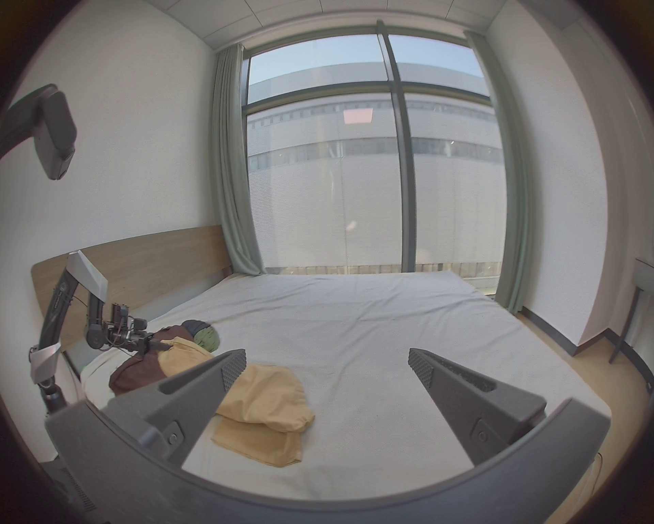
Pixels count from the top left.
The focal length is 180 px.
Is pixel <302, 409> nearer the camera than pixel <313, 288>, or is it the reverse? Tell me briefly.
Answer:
Of pixel <302, 409> and pixel <313, 288>, the camera is closer to pixel <302, 409>.
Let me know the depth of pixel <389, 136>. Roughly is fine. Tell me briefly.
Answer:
Pixel <389, 136> lies at roughly 126 cm from the camera.
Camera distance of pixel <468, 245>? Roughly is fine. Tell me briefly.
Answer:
The camera is separated from pixel <468, 245> by 124 cm.
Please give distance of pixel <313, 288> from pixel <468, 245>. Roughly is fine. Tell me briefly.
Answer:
The segment joining pixel <313, 288> and pixel <468, 245> has a length of 133 cm.
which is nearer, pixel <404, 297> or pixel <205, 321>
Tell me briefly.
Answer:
Between pixel <404, 297> and pixel <205, 321>, the lens is nearest to pixel <205, 321>.
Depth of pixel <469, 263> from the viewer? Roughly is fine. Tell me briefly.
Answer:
From where the picture was taken, pixel <469, 263> is about 127 cm away.
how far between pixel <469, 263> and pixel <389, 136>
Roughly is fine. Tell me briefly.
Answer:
A string stretched from pixel <469, 263> to pixel <389, 136> would measure 129 cm.
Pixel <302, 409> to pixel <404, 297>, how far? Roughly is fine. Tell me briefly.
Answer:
From pixel <302, 409> to pixel <404, 297> it is 77 cm.
